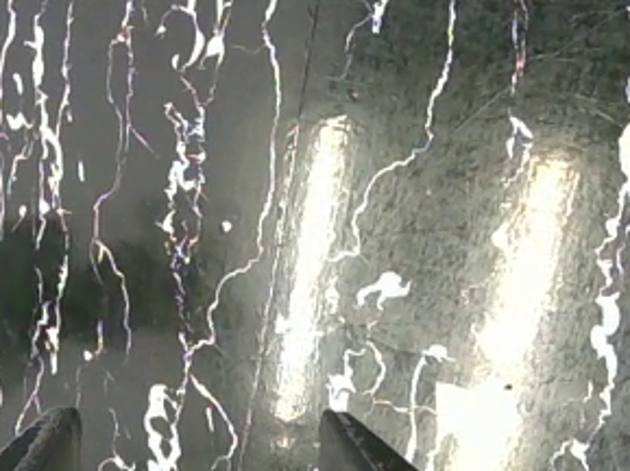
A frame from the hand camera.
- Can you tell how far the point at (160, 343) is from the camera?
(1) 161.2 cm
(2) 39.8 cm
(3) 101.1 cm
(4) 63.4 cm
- 2
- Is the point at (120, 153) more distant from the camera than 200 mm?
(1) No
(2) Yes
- 2
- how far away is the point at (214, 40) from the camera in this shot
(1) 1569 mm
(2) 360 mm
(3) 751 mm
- 2
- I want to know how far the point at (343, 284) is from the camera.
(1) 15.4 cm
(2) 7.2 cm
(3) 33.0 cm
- 3
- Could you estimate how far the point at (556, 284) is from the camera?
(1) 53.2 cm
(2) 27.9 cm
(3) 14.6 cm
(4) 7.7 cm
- 2
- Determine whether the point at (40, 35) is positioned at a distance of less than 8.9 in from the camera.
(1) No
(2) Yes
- 1
